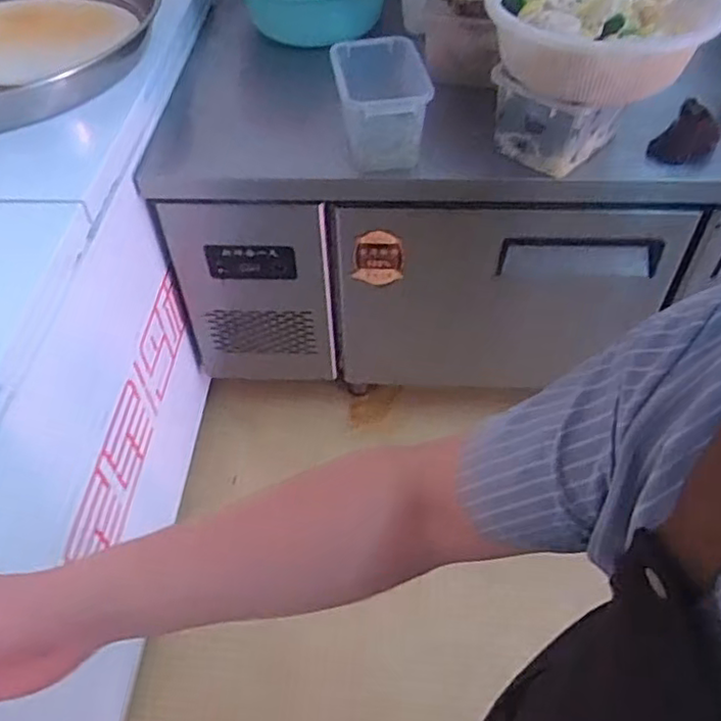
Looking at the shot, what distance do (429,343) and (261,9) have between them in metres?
0.714

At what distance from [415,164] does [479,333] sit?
1.271ft

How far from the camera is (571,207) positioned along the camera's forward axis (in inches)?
41.19

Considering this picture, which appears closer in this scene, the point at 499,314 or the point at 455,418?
the point at 499,314

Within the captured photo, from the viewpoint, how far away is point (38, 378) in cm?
109.1

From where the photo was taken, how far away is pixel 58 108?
1.132 meters

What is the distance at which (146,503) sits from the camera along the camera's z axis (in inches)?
56.31

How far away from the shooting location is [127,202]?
1.142 meters

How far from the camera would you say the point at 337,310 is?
1.347 metres

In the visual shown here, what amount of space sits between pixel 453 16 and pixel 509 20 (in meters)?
0.216

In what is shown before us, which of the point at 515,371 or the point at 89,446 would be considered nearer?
the point at 89,446

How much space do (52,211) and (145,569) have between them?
77.2cm

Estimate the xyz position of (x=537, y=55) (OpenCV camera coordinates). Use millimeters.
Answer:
(228, -392, 839)

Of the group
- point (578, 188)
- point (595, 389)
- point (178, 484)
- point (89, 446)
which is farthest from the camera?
point (178, 484)

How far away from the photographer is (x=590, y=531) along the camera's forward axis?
338mm

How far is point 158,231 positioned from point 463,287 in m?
0.572

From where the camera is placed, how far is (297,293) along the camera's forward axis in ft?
4.356

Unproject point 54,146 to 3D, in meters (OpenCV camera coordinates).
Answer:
(-0.592, -0.414, 1.261)

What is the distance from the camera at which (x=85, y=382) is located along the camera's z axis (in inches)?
45.56

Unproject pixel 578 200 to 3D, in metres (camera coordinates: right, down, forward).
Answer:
(0.339, -0.249, 1.030)

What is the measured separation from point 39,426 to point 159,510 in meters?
0.426

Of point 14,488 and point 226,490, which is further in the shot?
point 226,490

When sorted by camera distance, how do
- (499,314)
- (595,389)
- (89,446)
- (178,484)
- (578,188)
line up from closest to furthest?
(595,389), (578,188), (89,446), (499,314), (178,484)
